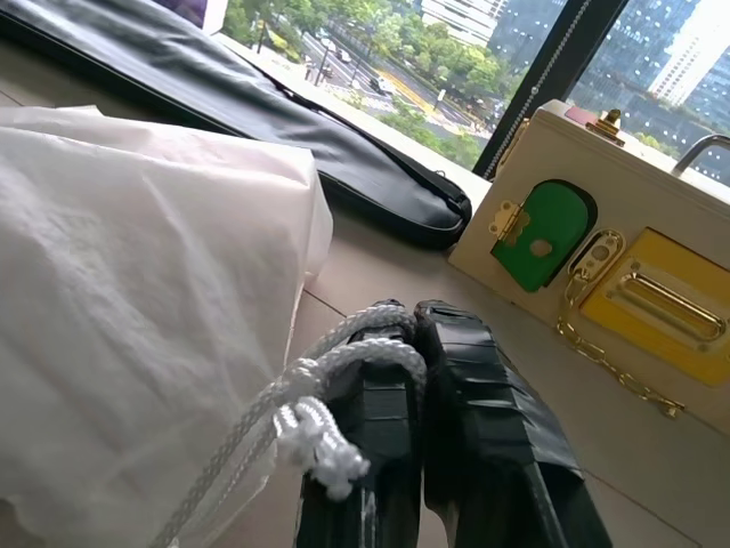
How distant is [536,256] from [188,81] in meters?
0.338

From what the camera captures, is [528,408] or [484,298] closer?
[528,408]

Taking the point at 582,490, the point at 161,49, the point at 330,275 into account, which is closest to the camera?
the point at 582,490

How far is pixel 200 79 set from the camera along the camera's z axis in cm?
42.0

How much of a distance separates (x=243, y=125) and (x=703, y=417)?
418 mm

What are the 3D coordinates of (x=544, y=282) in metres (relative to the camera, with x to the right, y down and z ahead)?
(0.135, 0.006, 0.327)

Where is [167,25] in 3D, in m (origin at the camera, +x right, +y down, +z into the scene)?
(-0.196, -0.254, 0.455)

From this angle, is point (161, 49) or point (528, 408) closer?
point (528, 408)

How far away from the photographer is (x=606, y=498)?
22.8 cm

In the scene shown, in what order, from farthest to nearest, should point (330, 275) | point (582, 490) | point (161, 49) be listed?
point (161, 49)
point (330, 275)
point (582, 490)

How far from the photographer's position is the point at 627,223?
0.977 ft

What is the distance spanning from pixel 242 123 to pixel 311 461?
0.375 metres

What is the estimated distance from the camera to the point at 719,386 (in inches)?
12.18

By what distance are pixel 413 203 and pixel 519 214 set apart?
96 mm

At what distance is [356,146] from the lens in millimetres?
432

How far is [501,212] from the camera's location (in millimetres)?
334

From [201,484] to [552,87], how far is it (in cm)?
66.8

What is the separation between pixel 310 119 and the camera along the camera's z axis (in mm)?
436

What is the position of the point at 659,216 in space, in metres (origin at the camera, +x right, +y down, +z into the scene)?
(0.196, -0.037, 0.290)

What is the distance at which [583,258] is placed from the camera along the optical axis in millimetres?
316

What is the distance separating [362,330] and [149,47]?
45.9cm

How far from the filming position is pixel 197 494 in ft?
0.284

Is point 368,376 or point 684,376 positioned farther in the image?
point 684,376
